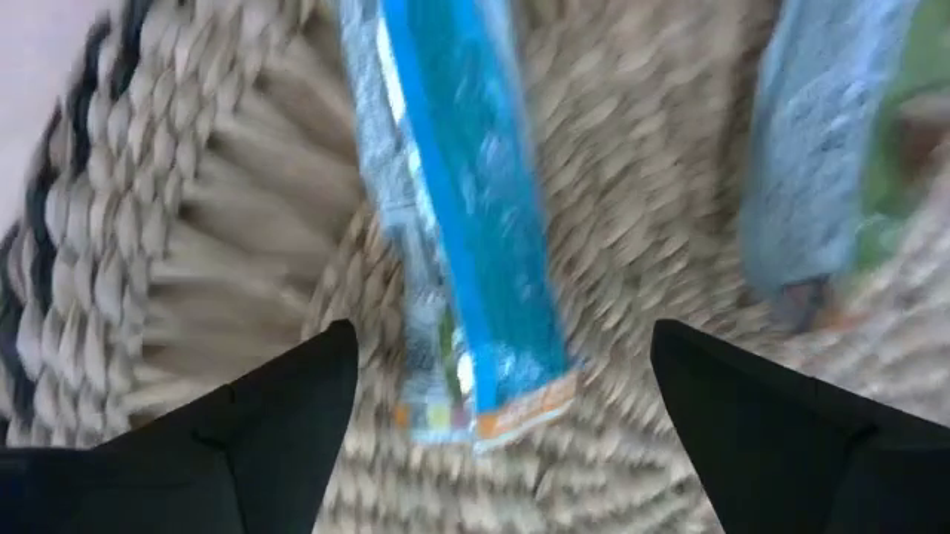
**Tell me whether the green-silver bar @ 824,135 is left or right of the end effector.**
right

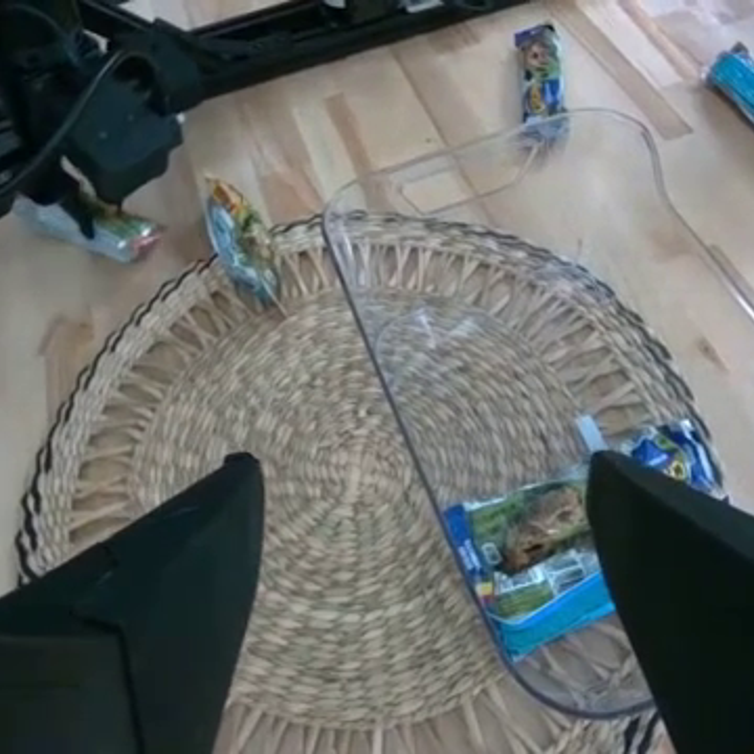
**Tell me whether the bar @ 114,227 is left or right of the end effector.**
left

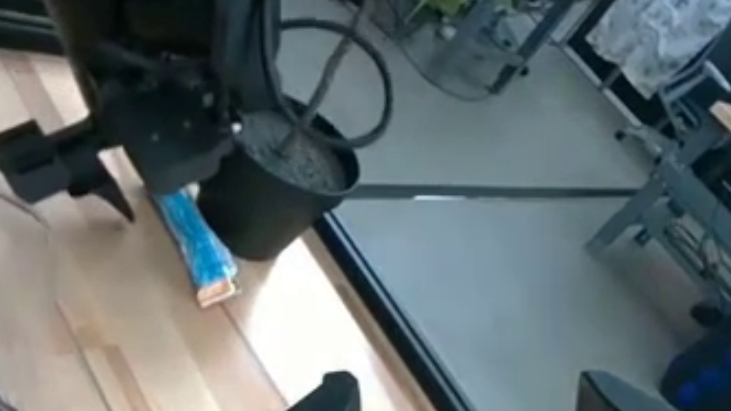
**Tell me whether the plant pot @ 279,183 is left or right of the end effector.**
left

